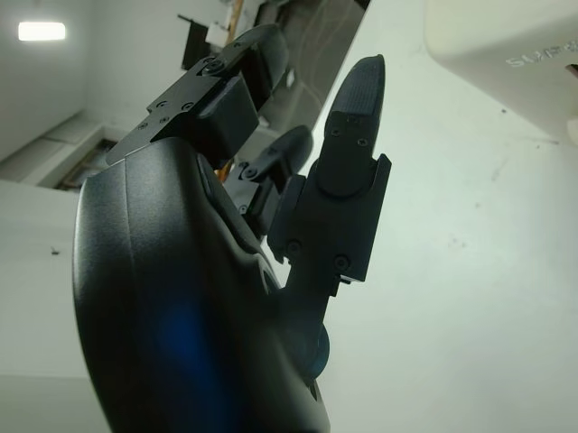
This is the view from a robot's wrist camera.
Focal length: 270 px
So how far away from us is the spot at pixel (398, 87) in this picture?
34.8 centimeters
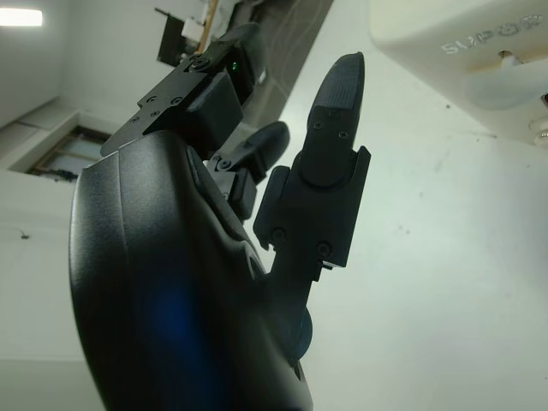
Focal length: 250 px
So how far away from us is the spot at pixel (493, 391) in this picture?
15.9 centimeters
